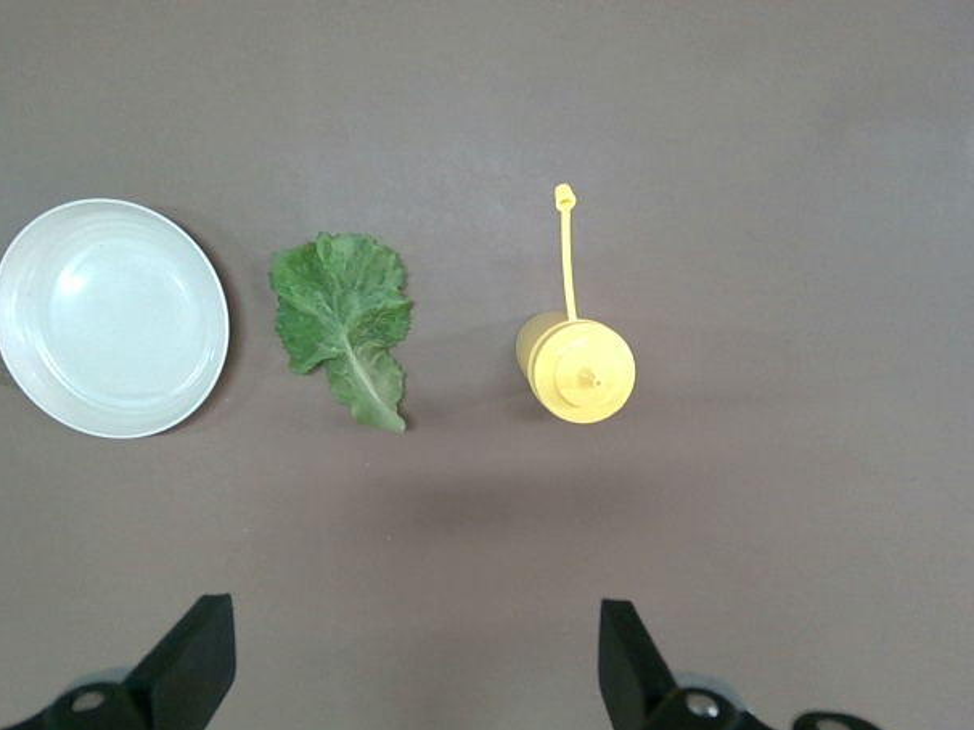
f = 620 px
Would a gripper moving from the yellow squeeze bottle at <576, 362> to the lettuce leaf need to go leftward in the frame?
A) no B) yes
B
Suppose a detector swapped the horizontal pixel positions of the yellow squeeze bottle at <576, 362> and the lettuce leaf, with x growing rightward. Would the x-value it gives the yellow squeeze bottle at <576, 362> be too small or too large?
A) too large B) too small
B
